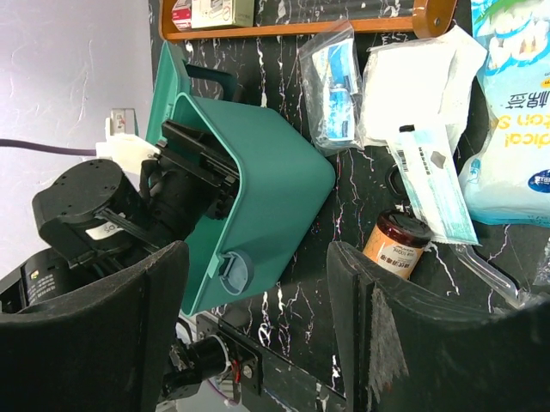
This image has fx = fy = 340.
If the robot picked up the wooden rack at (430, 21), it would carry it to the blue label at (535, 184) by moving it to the right in the frame.
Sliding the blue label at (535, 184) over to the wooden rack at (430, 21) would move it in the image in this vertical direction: up.
